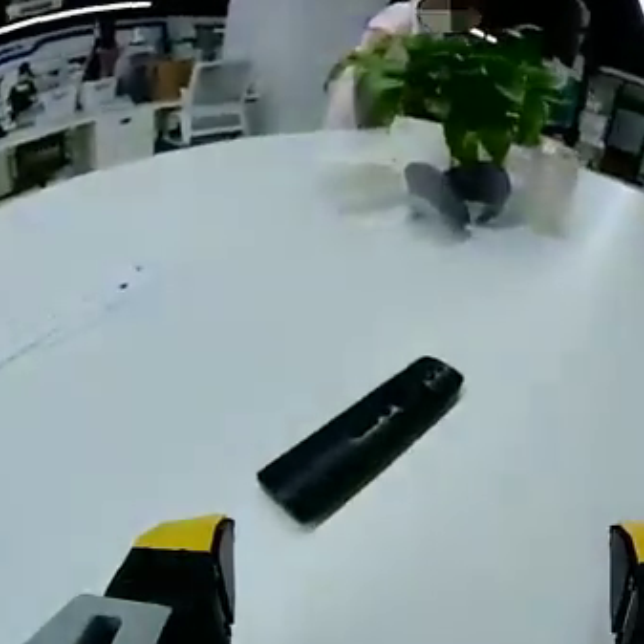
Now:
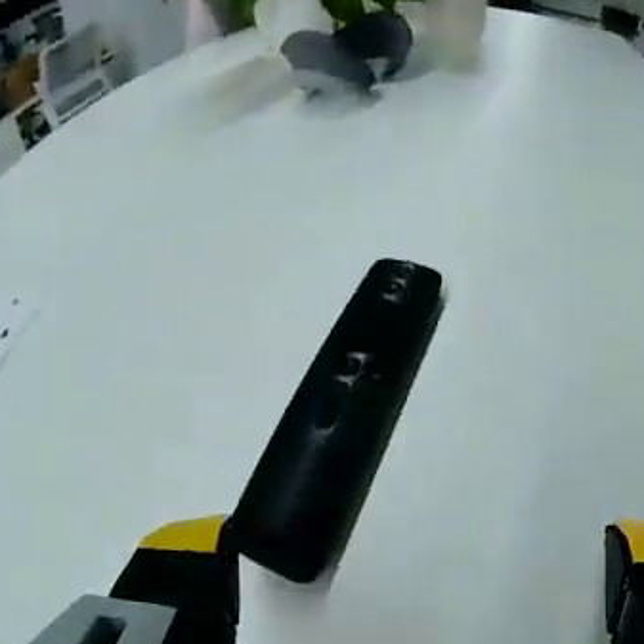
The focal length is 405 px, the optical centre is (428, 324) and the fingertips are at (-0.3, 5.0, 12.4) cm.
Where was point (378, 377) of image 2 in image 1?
[398, 425]
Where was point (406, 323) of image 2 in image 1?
[429, 401]
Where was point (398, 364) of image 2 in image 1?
[412, 424]
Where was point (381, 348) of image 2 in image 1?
[408, 408]
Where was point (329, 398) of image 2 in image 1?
[363, 422]
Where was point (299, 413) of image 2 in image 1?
[339, 423]
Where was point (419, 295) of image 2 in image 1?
[444, 387]
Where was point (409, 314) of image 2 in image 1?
[434, 396]
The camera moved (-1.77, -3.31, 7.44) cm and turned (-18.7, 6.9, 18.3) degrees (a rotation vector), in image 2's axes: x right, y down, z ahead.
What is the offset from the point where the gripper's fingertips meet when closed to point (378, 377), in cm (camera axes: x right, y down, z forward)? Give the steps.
Match in image 1: (398, 425)
Lens distortion: small
Corrected for the turn = (398, 425) rotated by (18.7, -6.9, -18.3) degrees = (362, 305)
Disparity in y = 305 - 377 = -72 px
Pixels from centre = 305 - 324 = -19 px
Depth = (focal length * move down - pixels from centre * move ahead) / disparity = (405 * (-3.31) - (-19) * 7.44) / (-72) = (-1340.55 - (-141.36)) / (-72) = -1199.19 / (-72) = 16.7 cm
Right of the camera = (x - centre x) * depth / focal length = (378 - 428) * 16.7 / 405 = -2.1 cm
Down from the camera = (y - centre y) * depth / focal length = (377 - 324) * 16.7 / 405 = 2.2 cm
Offset = (right, down, depth) - fingertips = (-2.1, 2.2, 16.7) - (-0.3, 5.0, 12.4) = (-1.8, -2.8, 4.3) cm
Between the fingers? no
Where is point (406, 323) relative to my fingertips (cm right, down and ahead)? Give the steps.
Match in image 1: (429, 401)
Lens distortion: small
Corrected for the turn = (429, 401) rotated by (18.7, -6.9, -18.3) degrees = (384, 273)
Disparity in y = 273 - 323 = -50 px
Pixels from centre = 273 - 324 = -51 px
Depth = (focal length * move down - pixels from centre * move ahead) / disparity = (405 * (-3.31) - (-51) * 7.44) / (-50) = (-1340.55 - (-379.44)) / (-50) = -961.11 / (-50) = 19.2 cm
Right of the camera = (x - centre x) * depth / focal length = (406 - 428) * 19.2 / 405 = -1.0 cm
Down from the camera = (y - centre y) * depth / focal length = (323 - 324) * 19.2 / 405 = 0.0 cm
Offset = (right, down, depth) - fingertips = (-1.0, 0.0, 19.2) - (-0.3, 5.0, 12.4) = (-0.7, -5.0, 6.8) cm
Between the fingers? no
